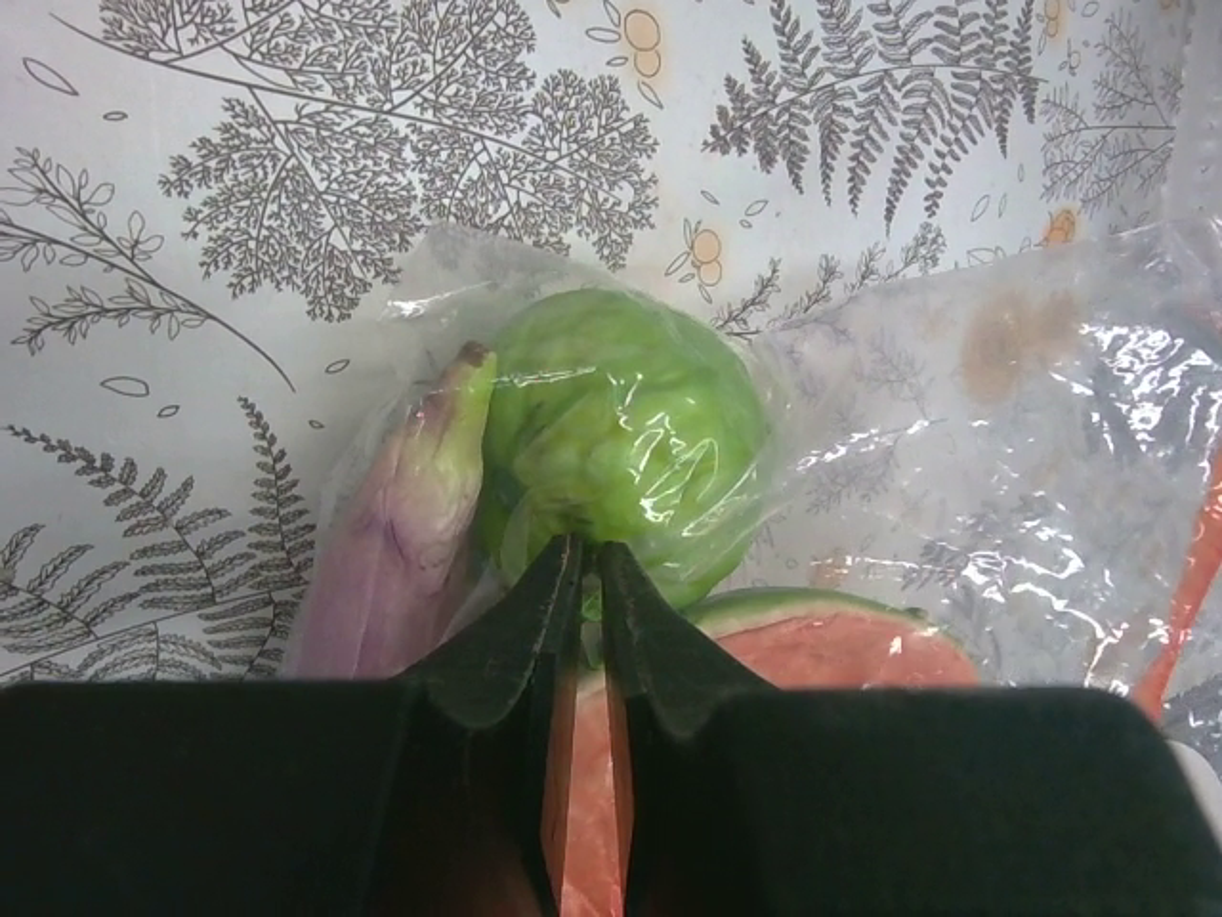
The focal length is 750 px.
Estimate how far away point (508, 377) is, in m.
0.148
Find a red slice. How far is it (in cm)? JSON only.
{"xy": [804, 639], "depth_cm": 15.2}
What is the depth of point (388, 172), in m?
0.174
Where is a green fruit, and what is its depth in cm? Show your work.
Location: (631, 428)
Edge pixels: (485, 435), (762, 460)
Size in the image = √((762 − 485)² + (460 − 435)²) = 278 px
Real size ≈ 5.8 cm
Distance = focal length × real size / size in the image = 750 × 5.8 / 278 = 15.6 cm
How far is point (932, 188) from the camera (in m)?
0.263
